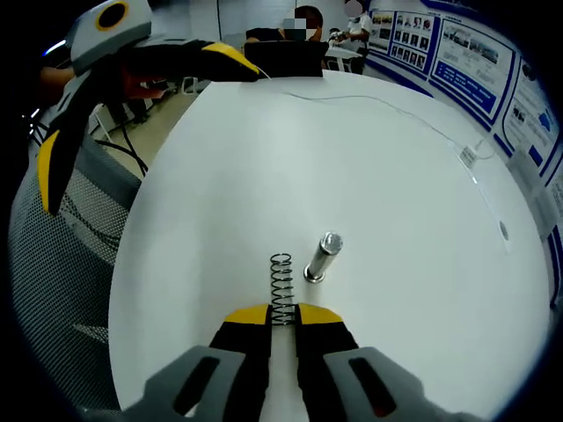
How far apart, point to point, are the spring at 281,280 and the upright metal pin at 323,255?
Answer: About 0.055 m
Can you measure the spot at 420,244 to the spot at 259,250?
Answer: About 0.157 m
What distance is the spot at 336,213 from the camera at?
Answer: About 0.167 m
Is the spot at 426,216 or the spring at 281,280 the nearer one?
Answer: The spring at 281,280
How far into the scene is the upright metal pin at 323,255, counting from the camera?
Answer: About 0.091 m
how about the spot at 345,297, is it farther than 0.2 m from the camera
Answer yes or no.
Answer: No
